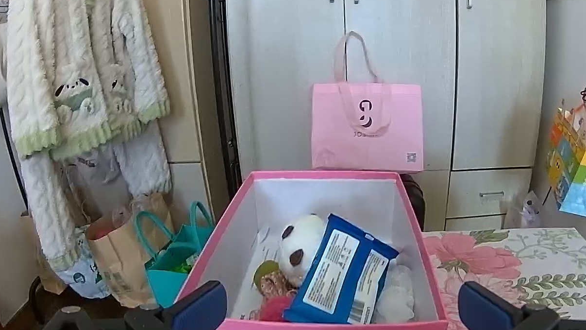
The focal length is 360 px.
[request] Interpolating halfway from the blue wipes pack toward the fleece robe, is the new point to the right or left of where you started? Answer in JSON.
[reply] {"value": "left"}
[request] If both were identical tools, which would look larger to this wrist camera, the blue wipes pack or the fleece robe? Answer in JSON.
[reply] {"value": "the blue wipes pack"}
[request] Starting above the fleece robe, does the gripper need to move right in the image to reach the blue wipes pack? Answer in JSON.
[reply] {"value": "yes"}
